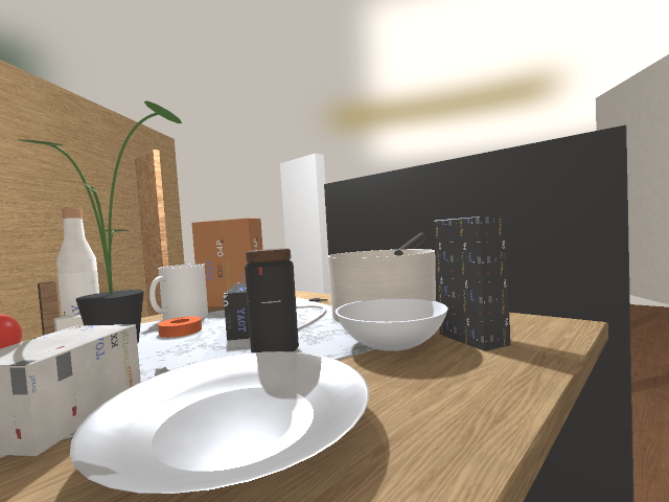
> Quick one: how much further out is the box at (225, 252) than the point at (64, 313), in cm? Roughly is fine. Tell me briefly.
18 centimetres.
> Seen from the camera, which is farther off, the bowl at (392, 312) or the point at (221, 418)? Tell me briefly.
The bowl at (392, 312) sits farther back.
> Now find how far the box at (225, 252) is from the pot at (383, 274). Give it in cm. Roughly is fine. Tell me briefly.
It comes to 42 centimetres.
